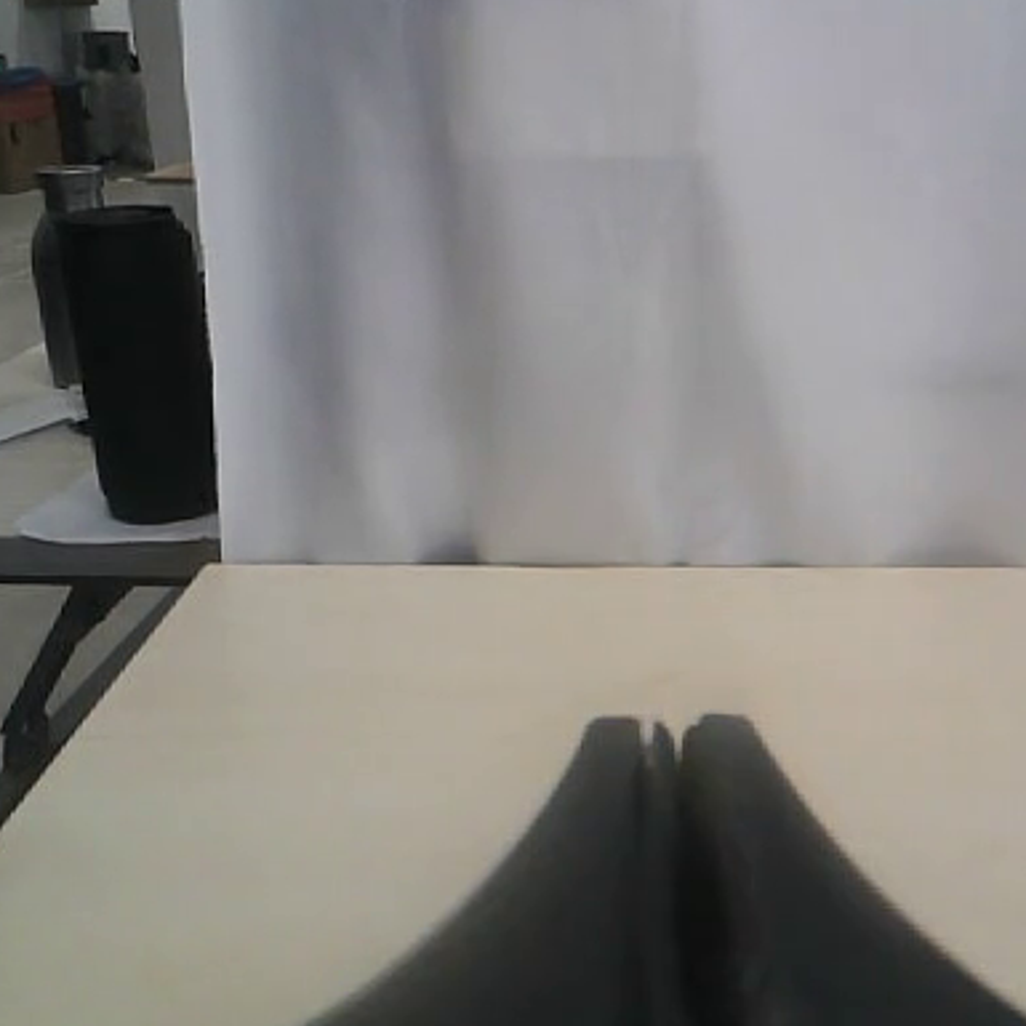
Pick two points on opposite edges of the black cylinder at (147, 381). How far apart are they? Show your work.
Physical size ≈ 17.5 cm
Edge pixels: (121, 208), (169, 522)
Apparent size = √((169 - 121)² + (522 - 208)²) = 318 px
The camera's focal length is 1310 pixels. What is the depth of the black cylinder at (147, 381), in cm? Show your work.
Depth = focal length × physical size / apparent size = 1310 × 17.5 / 318 = 72.1 cm
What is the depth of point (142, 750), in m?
0.54
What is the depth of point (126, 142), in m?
4.50
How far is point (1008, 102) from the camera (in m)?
0.61
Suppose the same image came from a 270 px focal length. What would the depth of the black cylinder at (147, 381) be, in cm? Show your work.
Depth = focal length × physical size / apparent size = 270 × 17.5 / 318 = 14.9 cm
